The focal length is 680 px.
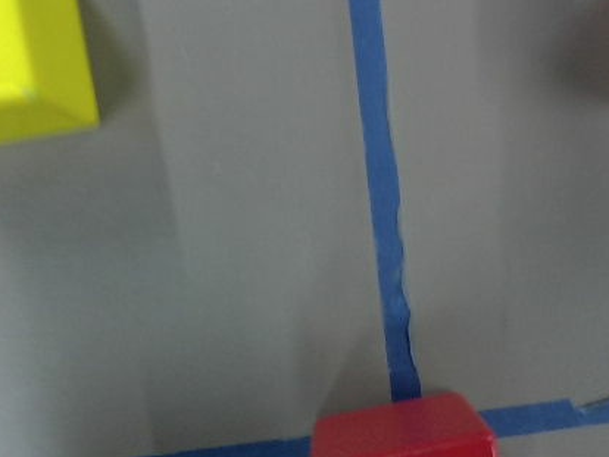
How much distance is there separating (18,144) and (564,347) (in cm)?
18.4

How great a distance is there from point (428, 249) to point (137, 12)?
117mm

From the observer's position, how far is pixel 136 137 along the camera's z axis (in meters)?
0.219

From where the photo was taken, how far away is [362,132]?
0.714 feet

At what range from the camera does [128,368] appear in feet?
0.725

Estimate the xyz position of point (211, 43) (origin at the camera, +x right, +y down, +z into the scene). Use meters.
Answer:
(-0.029, -0.058, 0.218)

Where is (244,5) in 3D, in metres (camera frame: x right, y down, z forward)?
(-0.018, -0.070, 0.218)

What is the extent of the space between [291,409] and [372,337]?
35mm

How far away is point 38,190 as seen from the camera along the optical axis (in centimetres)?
22.1

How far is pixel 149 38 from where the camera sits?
0.218 m

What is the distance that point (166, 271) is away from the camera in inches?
8.67

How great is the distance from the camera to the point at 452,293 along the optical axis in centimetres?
21.7

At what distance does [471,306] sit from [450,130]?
0.057 metres

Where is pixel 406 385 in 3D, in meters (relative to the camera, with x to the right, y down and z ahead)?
(0.033, 0.051, 0.218)

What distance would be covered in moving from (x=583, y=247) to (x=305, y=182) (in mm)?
93

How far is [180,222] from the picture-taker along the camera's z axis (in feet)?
0.721

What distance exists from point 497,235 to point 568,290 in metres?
0.030

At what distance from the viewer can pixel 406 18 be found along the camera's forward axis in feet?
0.711
